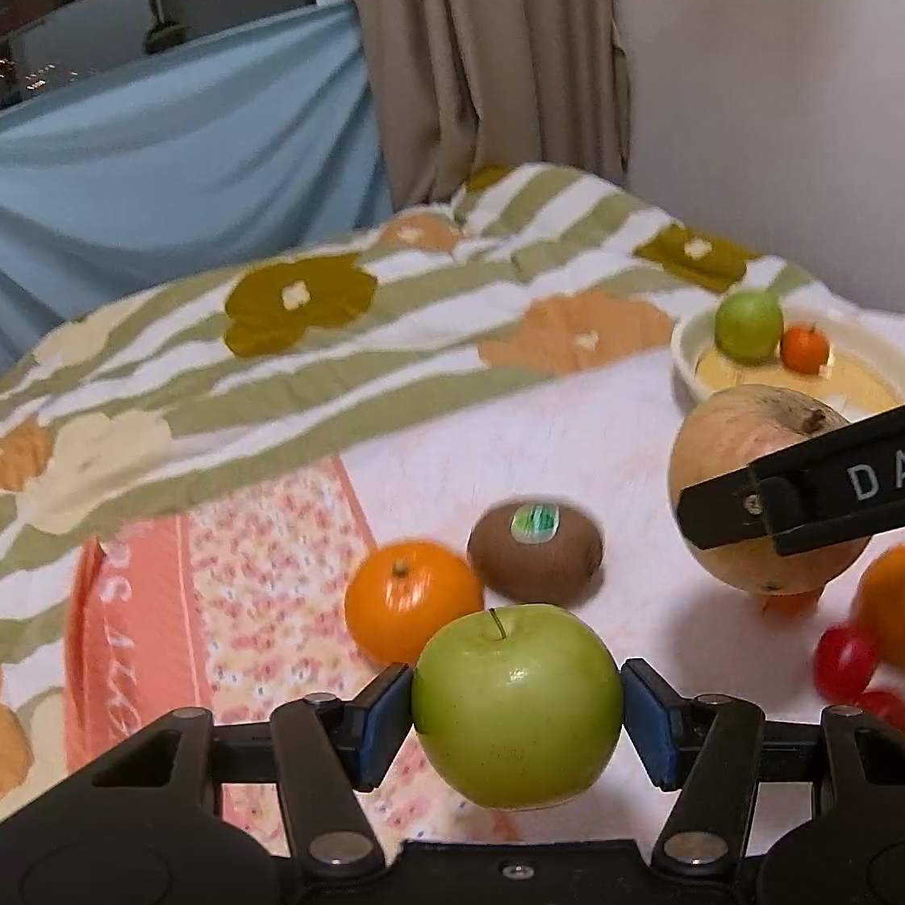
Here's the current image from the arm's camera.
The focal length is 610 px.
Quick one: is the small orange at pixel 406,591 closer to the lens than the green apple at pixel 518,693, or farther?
farther
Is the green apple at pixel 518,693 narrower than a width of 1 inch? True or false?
false
